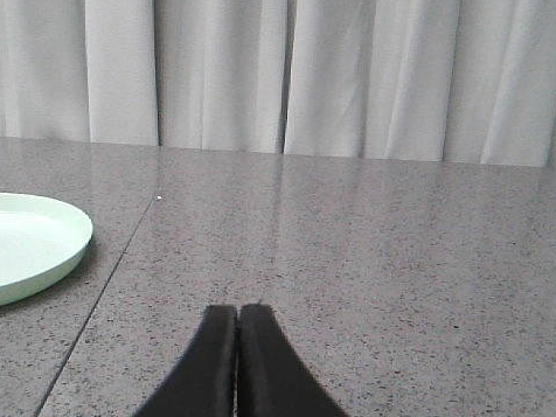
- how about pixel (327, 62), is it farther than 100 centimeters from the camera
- nope
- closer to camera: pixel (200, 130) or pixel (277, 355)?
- pixel (277, 355)
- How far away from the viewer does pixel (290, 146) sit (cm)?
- 80.7 centimeters
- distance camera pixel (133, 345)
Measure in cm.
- 33.8 centimeters
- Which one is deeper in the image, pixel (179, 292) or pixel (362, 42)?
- pixel (362, 42)
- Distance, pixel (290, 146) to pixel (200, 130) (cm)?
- 12.7 centimeters
